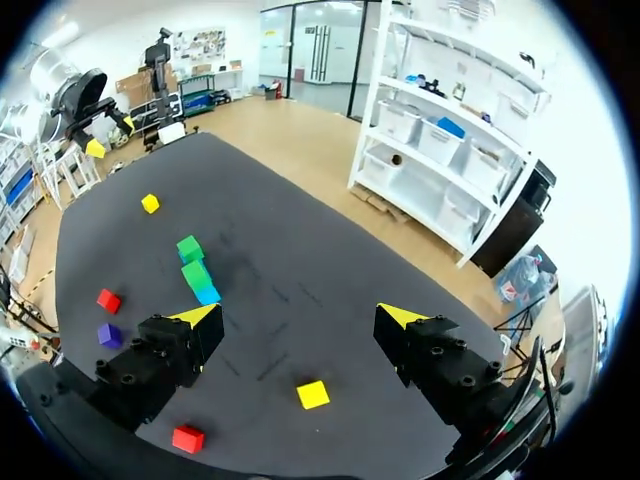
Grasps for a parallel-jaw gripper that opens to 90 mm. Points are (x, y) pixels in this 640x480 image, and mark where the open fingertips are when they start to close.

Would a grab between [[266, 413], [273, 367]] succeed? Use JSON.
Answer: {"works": false, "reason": "misses"}

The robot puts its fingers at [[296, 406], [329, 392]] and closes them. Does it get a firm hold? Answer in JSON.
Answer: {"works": true}

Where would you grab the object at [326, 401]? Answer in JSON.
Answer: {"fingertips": [[291, 400], [330, 387]]}

